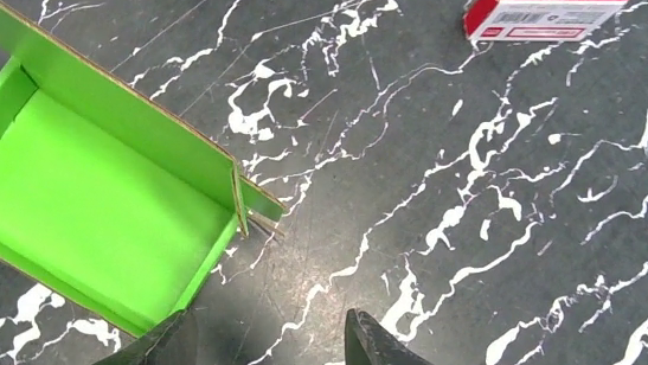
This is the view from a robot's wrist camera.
The small red carton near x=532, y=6 lies to the gripper's right.
To bring the tool in line with the paper box near x=75, y=183, nudge it left.
The forward distance from the fingertips along the gripper's axis to the paper box near x=75, y=183 is 11 centimetres.
